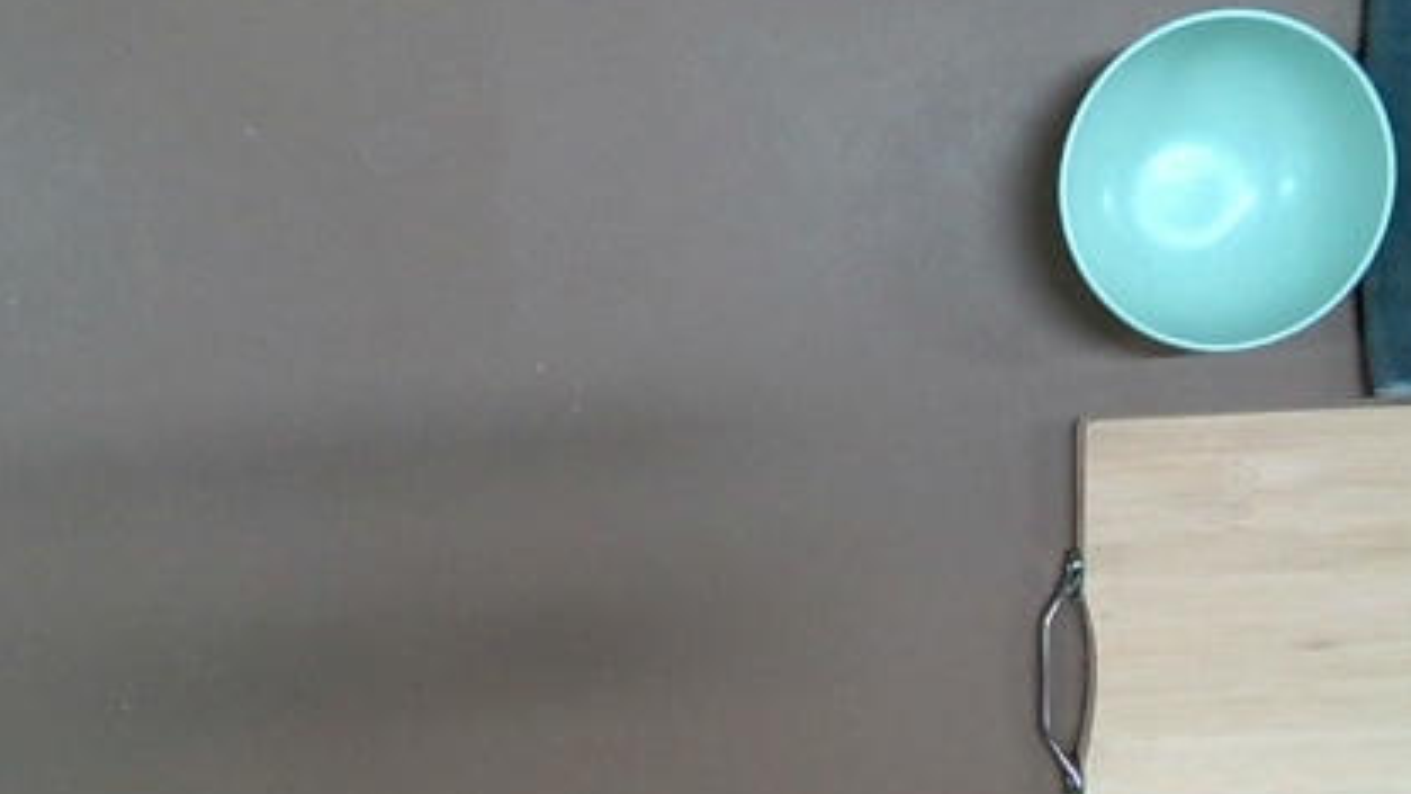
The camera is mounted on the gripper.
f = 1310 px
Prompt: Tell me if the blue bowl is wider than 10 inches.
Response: no

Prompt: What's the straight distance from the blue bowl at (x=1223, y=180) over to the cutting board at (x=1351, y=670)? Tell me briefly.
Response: I get 9.0 inches.

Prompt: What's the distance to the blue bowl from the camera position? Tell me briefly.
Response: 21.9 inches.

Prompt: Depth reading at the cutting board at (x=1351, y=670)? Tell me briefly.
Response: 23.1 inches, roughly.

